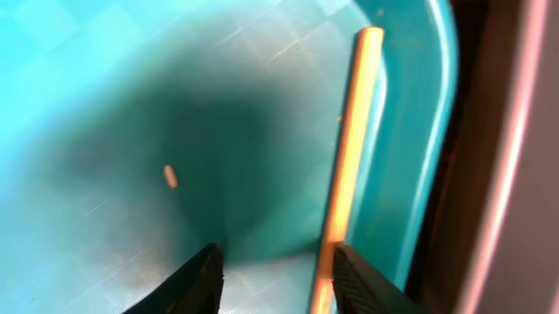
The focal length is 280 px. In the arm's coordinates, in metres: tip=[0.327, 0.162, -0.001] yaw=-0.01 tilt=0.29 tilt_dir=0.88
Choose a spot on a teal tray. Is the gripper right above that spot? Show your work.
Teal tray: pixel (193, 85)
Where the gripper would land: (274, 254)
Offset right in the image ≈ -0.025 m
Offset up in the image ≈ 0.057 m
Image right, in the arm's axes = (cos(yaw), sin(yaw)) = (cos(-0.01), sin(-0.01)) = (1.000, -0.010)
Image up, in the arm's axes = (-sin(yaw), cos(yaw)) = (0.010, 1.000)
Move = offset right * image right + offset up * image up = -0.025 * (1.000, -0.010) + 0.057 * (0.010, 1.000) = (-0.024, 0.057) m
Target = tip + move = (0.327, 0.162) + (-0.024, 0.057) = (0.303, 0.219) m
Distance to move = sqrt((-0.024)^2 + 0.057^2) = 0.062 m
Lined up (within 0.02 m)? 0.062 >= 0.02, so no
